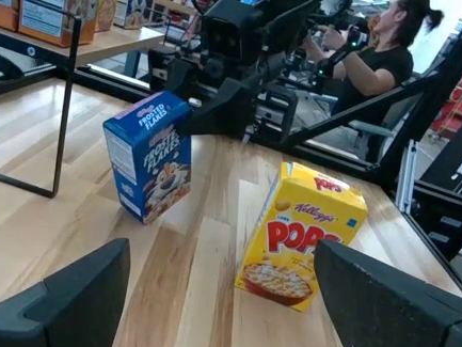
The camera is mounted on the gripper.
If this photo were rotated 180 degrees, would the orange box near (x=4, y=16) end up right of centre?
yes

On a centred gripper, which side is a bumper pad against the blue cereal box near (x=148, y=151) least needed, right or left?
right

